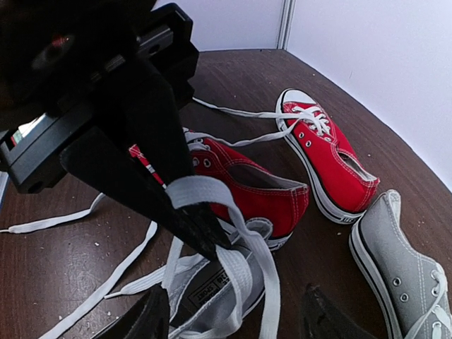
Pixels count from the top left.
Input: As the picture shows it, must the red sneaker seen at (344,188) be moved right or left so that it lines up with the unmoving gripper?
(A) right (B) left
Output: B
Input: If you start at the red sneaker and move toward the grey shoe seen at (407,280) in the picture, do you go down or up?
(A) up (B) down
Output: B
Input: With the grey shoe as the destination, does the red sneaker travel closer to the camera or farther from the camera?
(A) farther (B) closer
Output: B
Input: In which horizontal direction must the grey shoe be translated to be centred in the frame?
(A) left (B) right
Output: A
